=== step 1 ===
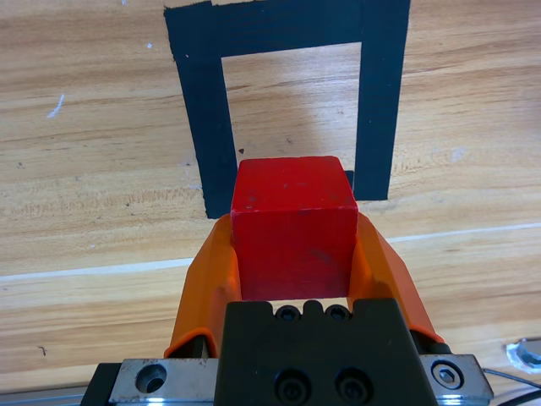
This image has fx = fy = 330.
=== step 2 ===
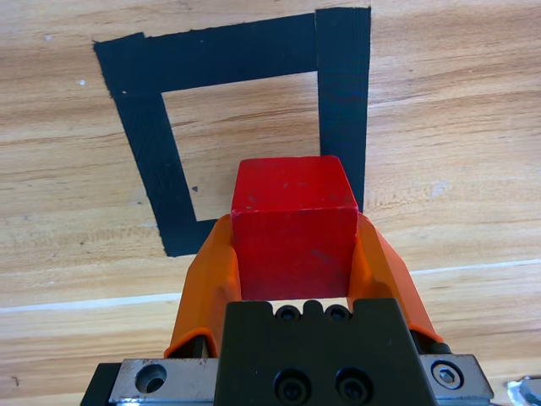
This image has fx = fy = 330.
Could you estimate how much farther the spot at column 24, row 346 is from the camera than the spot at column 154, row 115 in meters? 0.077 meters
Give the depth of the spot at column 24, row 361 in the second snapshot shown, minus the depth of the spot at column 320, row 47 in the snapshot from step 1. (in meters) 0.076 meters
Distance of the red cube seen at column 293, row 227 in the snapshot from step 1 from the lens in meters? 0.106 meters
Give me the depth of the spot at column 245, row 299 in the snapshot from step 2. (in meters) 0.125 meters
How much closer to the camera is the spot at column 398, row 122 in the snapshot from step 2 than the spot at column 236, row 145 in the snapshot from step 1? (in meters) 0.028 meters
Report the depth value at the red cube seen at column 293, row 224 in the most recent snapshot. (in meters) 0.106 meters
